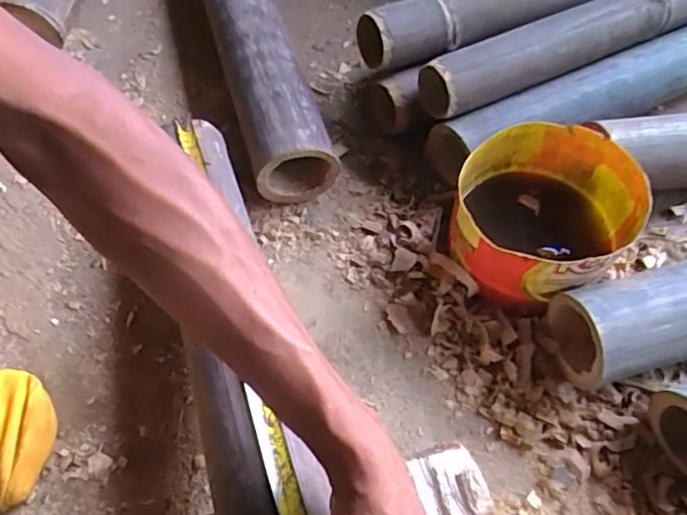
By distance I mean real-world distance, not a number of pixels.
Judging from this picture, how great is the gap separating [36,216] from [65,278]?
0.085m

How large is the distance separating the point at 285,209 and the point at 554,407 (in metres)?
0.311

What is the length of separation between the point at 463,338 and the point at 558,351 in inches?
3.09

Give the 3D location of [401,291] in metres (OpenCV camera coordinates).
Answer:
(0.054, 0.031, 0.508)

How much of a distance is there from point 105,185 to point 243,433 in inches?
6.69

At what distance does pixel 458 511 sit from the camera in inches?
14.55

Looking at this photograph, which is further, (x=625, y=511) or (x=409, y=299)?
(x=409, y=299)

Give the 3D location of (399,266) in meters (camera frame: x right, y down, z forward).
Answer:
(0.053, 0.008, 0.518)

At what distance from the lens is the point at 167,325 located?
1.637ft

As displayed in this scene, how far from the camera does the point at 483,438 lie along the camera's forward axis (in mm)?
450

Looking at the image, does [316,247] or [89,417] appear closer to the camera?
[89,417]

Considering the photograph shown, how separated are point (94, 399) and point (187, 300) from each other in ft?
0.845

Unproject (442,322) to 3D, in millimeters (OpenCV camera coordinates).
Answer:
(88, 58, 488)

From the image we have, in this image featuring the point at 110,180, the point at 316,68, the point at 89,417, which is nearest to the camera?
the point at 110,180

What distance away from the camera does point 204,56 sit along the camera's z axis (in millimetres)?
666

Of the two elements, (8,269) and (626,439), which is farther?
(8,269)

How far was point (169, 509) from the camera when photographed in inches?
16.51

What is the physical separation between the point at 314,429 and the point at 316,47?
1.796ft

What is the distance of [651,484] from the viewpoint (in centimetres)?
41.9

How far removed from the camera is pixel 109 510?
0.417 meters

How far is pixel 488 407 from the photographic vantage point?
45.7cm

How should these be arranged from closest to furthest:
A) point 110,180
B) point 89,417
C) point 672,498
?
1. point 110,180
2. point 672,498
3. point 89,417

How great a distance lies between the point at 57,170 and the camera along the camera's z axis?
24.9 cm
